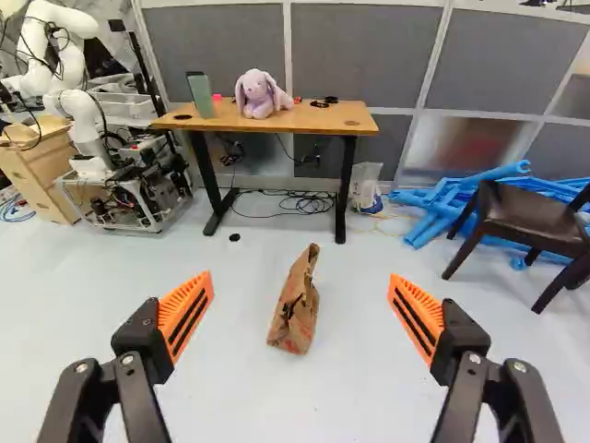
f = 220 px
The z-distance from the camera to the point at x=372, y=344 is 97 cm.
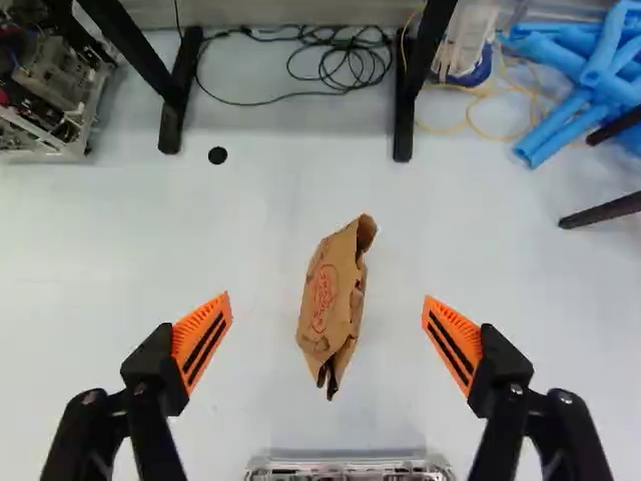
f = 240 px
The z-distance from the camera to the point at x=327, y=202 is 87 cm.
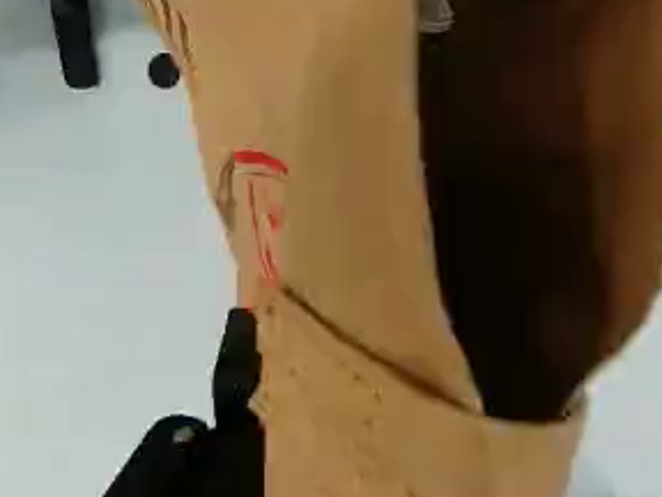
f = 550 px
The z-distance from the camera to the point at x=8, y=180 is 120 cm.
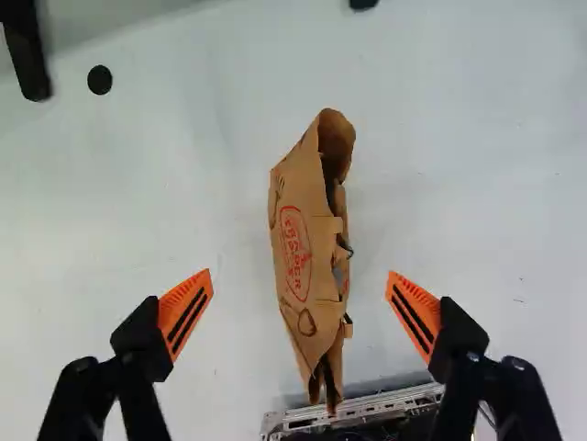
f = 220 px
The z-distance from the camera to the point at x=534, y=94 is 52 cm.
